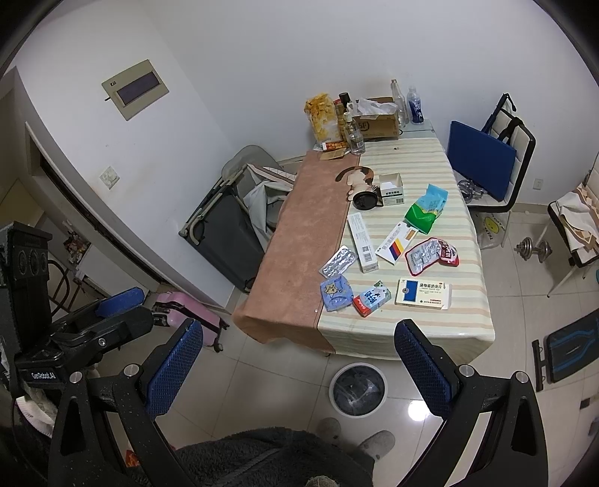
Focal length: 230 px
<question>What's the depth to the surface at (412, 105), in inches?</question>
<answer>Somewhere near 35.4 inches.</answer>
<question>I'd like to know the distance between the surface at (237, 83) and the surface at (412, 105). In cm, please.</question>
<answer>Roughly 102.3 centimeters in a straight line.</answer>
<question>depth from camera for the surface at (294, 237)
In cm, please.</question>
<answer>I'd estimate 79.9 centimeters.</answer>
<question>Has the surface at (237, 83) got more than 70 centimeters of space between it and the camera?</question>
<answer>yes</answer>
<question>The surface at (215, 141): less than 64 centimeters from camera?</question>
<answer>no</answer>
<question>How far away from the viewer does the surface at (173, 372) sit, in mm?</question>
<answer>Maybe 94 millimeters.</answer>
